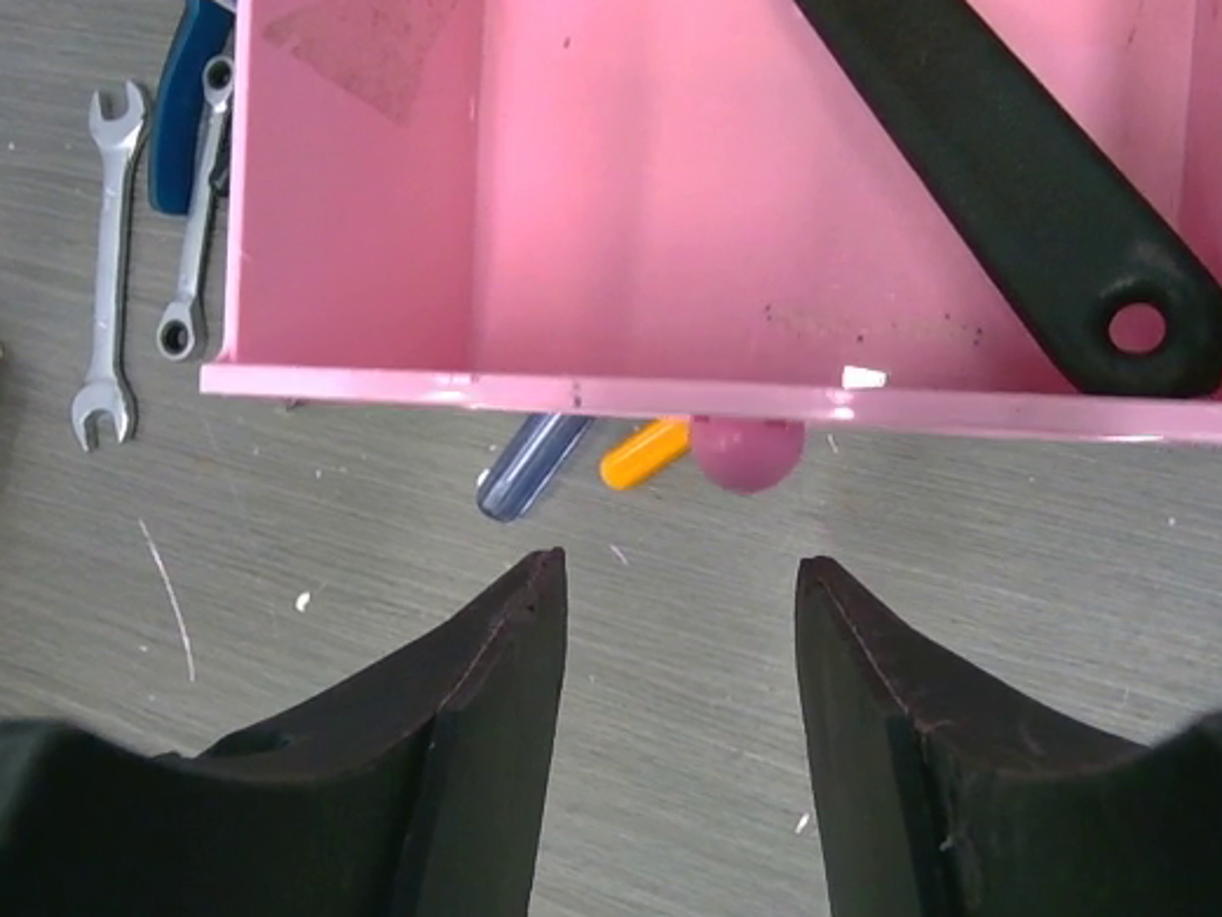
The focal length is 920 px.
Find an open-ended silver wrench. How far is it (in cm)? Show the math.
Pixel: (106, 395)
Opposite edges: (102, 414), (116, 119)
Size in pixels = √((116 - 102)² + (414 - 119)²) = 295 px
Real size ≈ 13.8 cm
Distance from the camera = focal length · real size / size in pixels = 920 · 13.8 / 295 = 43.0 cm
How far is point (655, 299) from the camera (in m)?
0.192
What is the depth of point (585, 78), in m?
0.195
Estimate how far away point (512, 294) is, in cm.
20.1
